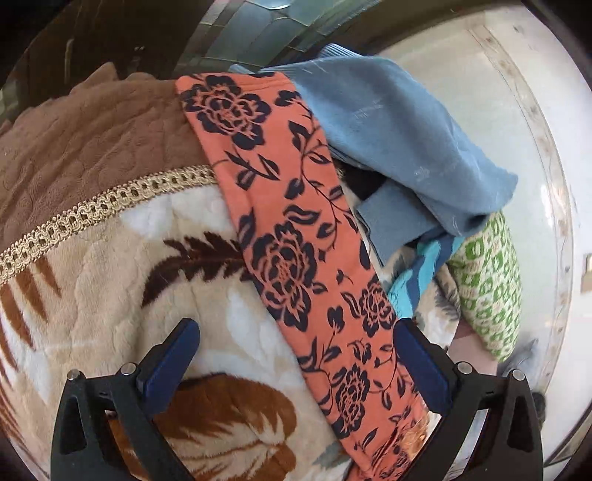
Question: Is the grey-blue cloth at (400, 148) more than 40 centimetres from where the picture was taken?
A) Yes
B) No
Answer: B) No

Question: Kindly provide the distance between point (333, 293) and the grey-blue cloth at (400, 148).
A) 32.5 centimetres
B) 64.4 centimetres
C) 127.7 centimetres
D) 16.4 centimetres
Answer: D) 16.4 centimetres

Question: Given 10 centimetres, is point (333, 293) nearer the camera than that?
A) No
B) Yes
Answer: A) No

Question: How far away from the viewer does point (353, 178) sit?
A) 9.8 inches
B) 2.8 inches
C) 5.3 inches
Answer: A) 9.8 inches

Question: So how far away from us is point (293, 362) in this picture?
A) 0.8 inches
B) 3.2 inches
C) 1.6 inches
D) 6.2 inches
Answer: D) 6.2 inches

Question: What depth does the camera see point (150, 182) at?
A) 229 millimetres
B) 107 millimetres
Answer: B) 107 millimetres

